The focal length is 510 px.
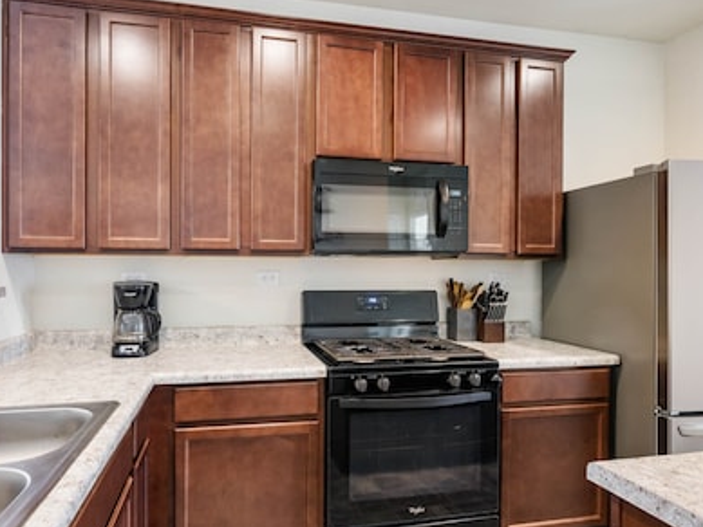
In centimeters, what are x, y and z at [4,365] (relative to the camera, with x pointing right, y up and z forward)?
(-140, -41, 197)

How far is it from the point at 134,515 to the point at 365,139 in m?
1.83

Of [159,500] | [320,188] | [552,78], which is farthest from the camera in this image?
[552,78]

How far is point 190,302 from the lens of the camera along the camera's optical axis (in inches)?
101

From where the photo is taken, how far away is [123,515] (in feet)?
4.64

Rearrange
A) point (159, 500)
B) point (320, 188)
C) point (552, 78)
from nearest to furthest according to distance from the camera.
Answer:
point (159, 500), point (320, 188), point (552, 78)

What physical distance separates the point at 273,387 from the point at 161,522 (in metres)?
0.66

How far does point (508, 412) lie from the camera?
7.66 ft

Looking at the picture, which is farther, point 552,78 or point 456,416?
point 552,78

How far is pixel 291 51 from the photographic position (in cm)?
237

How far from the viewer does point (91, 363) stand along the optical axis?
2.03m

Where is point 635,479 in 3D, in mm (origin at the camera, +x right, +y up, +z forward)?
(522, -399, 975)

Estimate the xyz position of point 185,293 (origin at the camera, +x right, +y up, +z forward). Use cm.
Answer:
(-85, -15, 254)

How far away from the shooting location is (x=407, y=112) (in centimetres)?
253

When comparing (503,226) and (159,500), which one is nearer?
(159,500)

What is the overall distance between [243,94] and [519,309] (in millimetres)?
1995

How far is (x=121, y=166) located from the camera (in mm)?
2166

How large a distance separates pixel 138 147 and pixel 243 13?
0.77 meters

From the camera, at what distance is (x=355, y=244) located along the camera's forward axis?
94.7 inches

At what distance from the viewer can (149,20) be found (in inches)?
85.8

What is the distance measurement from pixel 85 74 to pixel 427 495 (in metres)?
2.31

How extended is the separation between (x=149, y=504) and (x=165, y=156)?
4.71 feet
